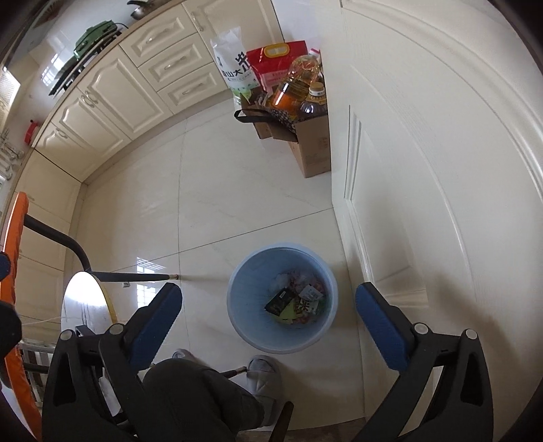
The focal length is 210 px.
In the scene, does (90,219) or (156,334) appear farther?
(90,219)

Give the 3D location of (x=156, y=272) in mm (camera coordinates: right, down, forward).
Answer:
(-516, 228, 872)

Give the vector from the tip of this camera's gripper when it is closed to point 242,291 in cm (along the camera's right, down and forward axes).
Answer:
(-6.2, 13.1, 37.2)

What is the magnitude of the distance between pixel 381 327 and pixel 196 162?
3.696 ft

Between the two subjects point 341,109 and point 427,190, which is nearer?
point 427,190

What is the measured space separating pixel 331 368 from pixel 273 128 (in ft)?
2.702

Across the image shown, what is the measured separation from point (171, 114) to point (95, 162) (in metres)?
0.853

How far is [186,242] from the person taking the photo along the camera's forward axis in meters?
0.883

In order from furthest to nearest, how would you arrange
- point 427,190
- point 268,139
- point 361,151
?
point 268,139
point 361,151
point 427,190

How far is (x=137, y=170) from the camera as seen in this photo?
120.2 cm

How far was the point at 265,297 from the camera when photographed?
0.626m

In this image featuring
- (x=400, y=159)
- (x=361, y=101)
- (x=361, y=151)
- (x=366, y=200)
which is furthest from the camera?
(x=366, y=200)

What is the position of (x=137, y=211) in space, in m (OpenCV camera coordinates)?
(-0.748, -0.067, 1.053)

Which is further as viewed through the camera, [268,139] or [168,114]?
[168,114]

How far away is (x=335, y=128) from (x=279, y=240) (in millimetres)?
483

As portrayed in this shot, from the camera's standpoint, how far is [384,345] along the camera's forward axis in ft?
0.233

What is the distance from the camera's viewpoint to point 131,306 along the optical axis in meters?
0.847

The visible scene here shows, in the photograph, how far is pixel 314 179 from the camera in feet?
2.691

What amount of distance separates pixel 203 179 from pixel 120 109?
0.849m

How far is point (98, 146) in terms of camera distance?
3.815 ft

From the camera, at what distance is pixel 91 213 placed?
124.8 centimetres

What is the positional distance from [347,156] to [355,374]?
2.158 ft

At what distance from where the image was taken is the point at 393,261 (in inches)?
9.23

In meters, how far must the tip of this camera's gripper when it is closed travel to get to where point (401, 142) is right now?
0.154

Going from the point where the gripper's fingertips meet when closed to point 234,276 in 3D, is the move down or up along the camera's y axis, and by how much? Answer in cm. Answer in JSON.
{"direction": "down", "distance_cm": 8.3}

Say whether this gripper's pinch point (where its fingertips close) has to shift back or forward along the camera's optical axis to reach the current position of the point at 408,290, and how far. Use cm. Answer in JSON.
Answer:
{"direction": "forward", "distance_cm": 6.3}

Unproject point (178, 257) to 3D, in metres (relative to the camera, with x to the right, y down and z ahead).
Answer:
(-0.391, 0.149, 0.867)
